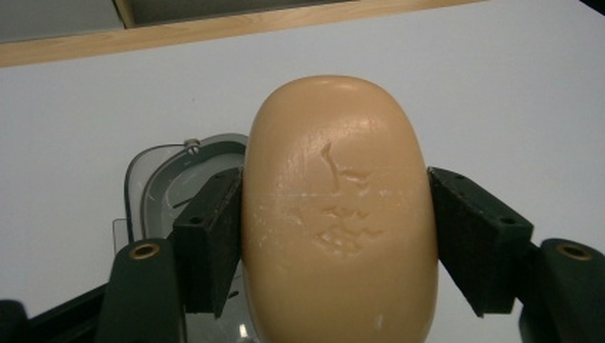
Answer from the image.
[INFO] camera-to-surface at x=585, y=92 distance: 344 mm.
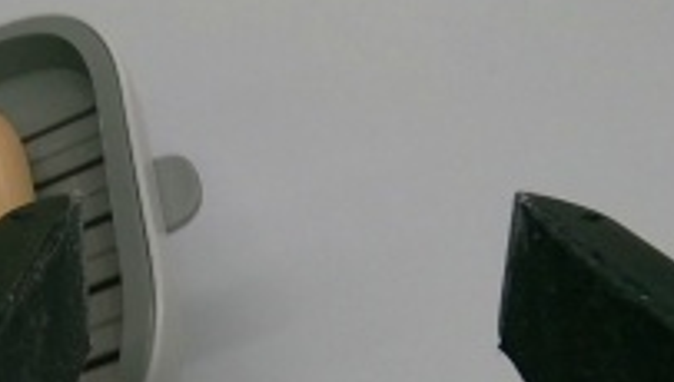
[INFO] camera-to-grey soap dish at x=137, y=157 distance: 169 mm.
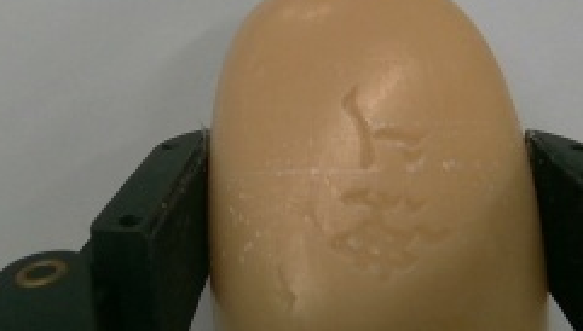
[INFO] camera-to-soap at x=378, y=199 distance: 80 mm.
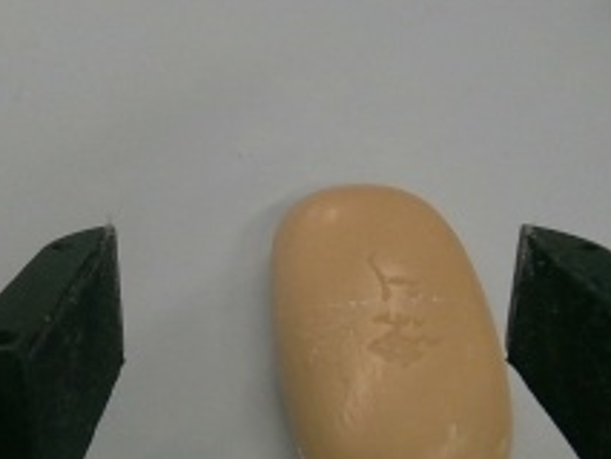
[INFO] camera-to-peach oval soap bar at x=388, y=348 distance: 153 mm.
